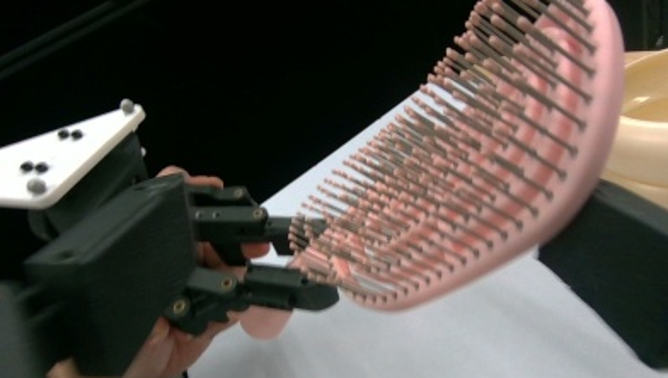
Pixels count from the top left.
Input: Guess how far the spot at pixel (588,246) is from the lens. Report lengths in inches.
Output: 3.0 inches
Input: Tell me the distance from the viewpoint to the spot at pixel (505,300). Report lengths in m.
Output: 0.245 meters
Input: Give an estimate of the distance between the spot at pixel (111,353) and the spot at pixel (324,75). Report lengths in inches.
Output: 44.7 inches
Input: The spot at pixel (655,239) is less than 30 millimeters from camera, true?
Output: no
